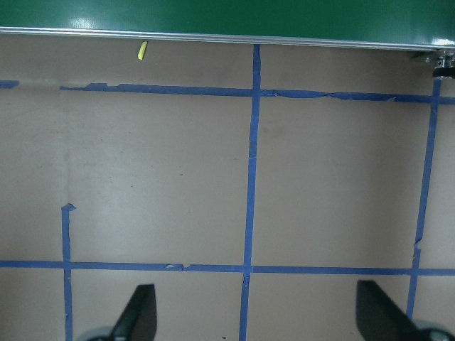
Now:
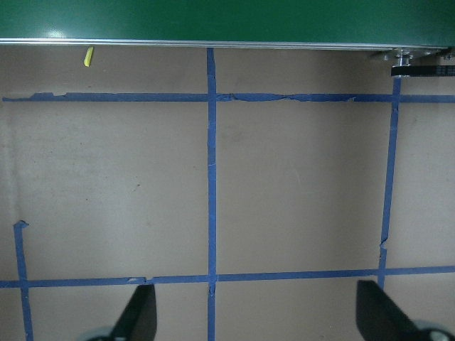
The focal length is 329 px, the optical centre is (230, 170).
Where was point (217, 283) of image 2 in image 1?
[252, 274]
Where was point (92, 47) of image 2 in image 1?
[146, 41]
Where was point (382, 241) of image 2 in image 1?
[417, 241]
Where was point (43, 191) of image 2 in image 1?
[91, 176]
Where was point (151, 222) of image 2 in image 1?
[191, 211]
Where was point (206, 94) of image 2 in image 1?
[251, 90]
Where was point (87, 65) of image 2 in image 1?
[140, 58]
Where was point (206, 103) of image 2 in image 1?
[250, 98]
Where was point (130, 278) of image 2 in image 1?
[168, 265]
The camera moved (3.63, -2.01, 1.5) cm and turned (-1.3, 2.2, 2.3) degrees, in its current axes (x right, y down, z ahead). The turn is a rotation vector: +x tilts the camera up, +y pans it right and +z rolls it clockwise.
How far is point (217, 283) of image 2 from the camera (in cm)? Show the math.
Same point in image 1: (252, 274)
Lens distortion: small
Corrected for the turn = (252, 274) rotated by (1.3, -2.2, -2.3) degrees = (243, 265)
Shift in x = 243 - 217 = 26 px
Pixels from centre = 243 - 230 = 13 px
Depth = (focal length * move right - pixels from centre * move ahead) / shift = (329 * 3.63 - 13 * 1.5) / 26 = (1194.27 - 19.5) / 26 = 1174.77 / 26 = 45.2 cm
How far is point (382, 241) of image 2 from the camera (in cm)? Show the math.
Same point in image 1: (417, 241)
Lens distortion: small
Corrected for the turn = (417, 241) rotated by (1.3, -2.2, -2.3) degrees = (402, 225)
Shift in x = 402 - 382 = 20 px
Pixels from centre = 402 - 230 = 172 px
Depth = (focal length * move right - pixels from centre * move ahead) / shift = (329 * 3.63 - 172 * 1.5) / 20 = (1194.27 - 258) / 20 = 936.27 / 20 = 46.8 cm
